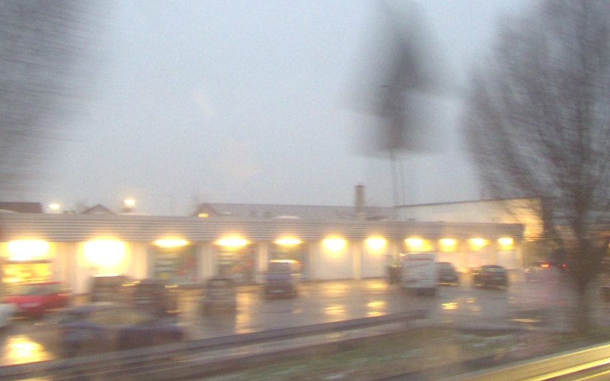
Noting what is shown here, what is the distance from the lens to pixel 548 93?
38.0 ft

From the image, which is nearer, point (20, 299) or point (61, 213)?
point (20, 299)

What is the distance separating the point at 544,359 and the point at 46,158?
16.1 meters

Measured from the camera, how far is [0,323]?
22.3m

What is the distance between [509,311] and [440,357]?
34.5 ft

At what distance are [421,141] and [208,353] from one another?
46.2ft

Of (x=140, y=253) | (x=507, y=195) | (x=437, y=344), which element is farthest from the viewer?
(x=140, y=253)

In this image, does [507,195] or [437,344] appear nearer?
[507,195]

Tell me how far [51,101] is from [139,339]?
11.6 m

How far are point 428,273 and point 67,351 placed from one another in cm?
2514

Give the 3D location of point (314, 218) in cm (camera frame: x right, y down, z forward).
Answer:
(68, 217, 5129)

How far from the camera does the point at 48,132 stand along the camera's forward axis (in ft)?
18.5

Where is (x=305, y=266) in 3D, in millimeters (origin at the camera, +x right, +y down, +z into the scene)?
(21, 5689, 51030)

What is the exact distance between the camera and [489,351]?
19651mm

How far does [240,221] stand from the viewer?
46.4m

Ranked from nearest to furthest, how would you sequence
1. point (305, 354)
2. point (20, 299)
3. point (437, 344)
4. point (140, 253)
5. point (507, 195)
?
point (507, 195), point (305, 354), point (437, 344), point (20, 299), point (140, 253)

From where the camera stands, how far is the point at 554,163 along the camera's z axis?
11961 mm

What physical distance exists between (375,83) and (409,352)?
15.8m

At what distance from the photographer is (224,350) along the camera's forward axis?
17.6m

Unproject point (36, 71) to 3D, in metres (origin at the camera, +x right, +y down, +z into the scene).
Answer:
(-2.33, -0.99, 5.63)

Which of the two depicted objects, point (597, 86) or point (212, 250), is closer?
point (597, 86)

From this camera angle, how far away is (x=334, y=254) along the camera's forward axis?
53264 millimetres

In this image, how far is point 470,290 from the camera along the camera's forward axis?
38665 mm
